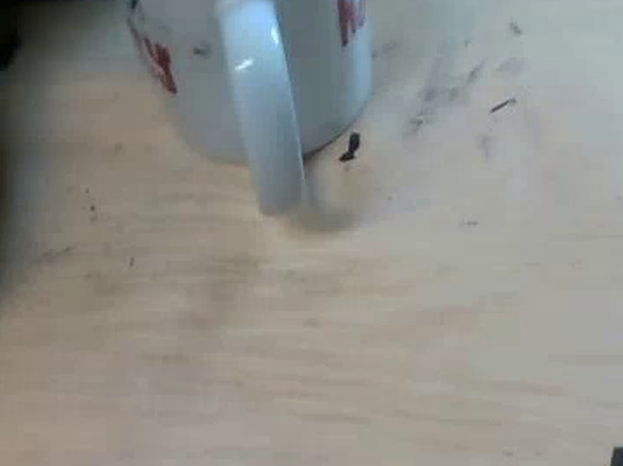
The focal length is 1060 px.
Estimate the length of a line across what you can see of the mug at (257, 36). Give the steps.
Physical span: about 8.0 cm
Edges: (138, 49), (370, 24)
Apparent span = sqrt((370 - 138)^2 + (49 - 24)^2) = 233 px
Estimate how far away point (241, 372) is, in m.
0.341
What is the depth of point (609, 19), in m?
0.397
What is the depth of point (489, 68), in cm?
39.3
